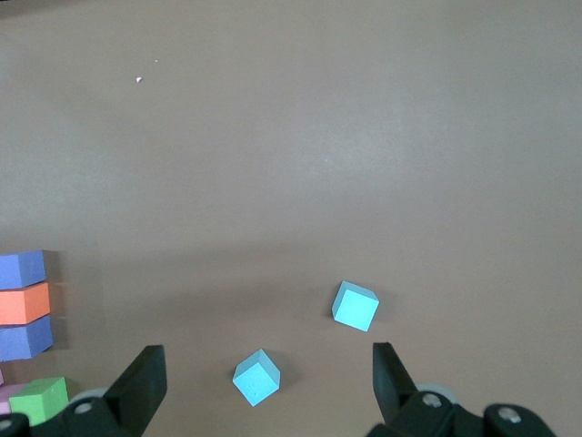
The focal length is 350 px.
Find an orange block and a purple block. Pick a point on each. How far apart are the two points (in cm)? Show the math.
Orange block: at (23, 305), depth ≈ 60.8 cm
Purple block: at (23, 341), depth ≈ 61.7 cm
Gap in the image plane ≈ 6.7 cm
Depth gap = 61.7 - 60.8 = 0.9 cm
Straight-line distance = √(gap in the image plane² + depth gap²) = √(6.7² + 0.9²) = 6.8 cm
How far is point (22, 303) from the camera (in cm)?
60.8
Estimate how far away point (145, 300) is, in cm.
67.0
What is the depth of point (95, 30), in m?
0.63
